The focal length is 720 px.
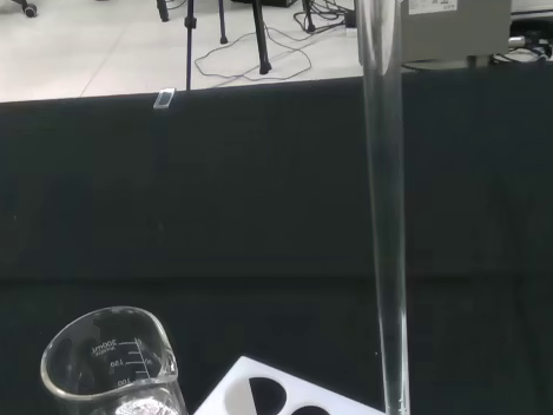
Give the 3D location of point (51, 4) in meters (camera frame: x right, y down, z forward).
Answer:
(-1.118, -1.011, 3.594)

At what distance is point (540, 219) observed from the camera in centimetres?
58.7

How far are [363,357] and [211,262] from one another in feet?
0.536

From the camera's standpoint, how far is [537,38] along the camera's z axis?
2.594m

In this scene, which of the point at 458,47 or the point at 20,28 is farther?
the point at 20,28

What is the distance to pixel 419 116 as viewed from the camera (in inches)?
29.32

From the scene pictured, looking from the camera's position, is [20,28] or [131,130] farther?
[20,28]

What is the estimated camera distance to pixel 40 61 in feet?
9.922

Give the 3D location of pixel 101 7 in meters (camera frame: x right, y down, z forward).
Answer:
(-0.833, -0.954, 3.458)

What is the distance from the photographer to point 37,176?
2.439 ft

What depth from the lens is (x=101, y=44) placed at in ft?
10.123

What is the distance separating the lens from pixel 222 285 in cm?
56.7

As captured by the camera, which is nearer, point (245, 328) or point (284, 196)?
point (245, 328)

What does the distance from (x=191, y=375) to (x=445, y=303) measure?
7.40 inches

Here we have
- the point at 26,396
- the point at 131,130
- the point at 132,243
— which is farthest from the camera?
the point at 131,130

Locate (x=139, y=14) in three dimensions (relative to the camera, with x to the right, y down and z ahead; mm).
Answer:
(-625, -881, 3312)

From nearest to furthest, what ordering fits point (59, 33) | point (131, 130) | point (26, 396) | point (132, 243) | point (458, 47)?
point (26, 396) < point (132, 243) < point (131, 130) < point (458, 47) < point (59, 33)

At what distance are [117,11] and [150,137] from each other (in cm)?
281.7

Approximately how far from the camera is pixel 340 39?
9.188 feet

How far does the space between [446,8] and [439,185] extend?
174.8cm

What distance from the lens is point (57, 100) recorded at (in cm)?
88.8

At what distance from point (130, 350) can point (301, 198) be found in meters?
0.267

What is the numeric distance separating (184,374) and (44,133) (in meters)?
0.432
